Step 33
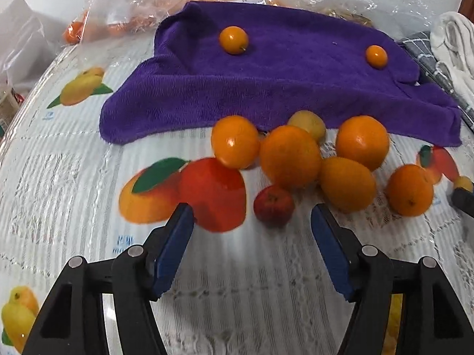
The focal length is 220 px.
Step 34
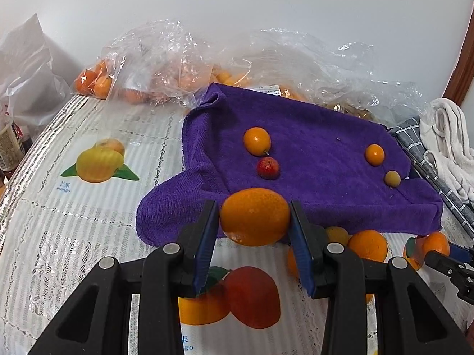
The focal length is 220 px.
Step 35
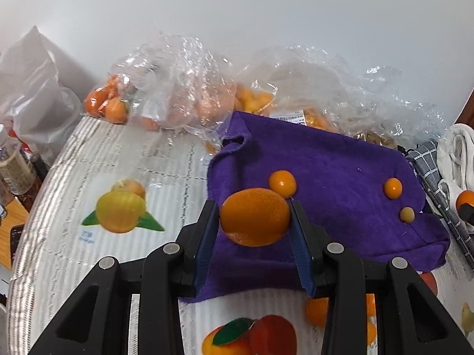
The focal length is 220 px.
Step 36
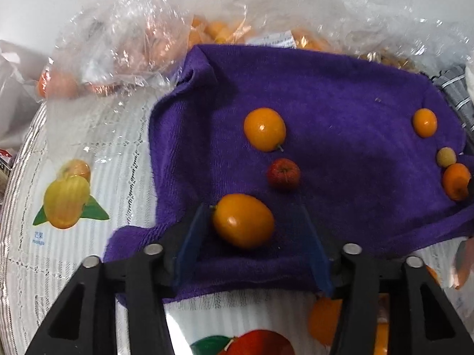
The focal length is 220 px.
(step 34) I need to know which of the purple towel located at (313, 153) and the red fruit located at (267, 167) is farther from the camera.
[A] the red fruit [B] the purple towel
B
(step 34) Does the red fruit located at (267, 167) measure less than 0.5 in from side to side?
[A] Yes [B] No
B
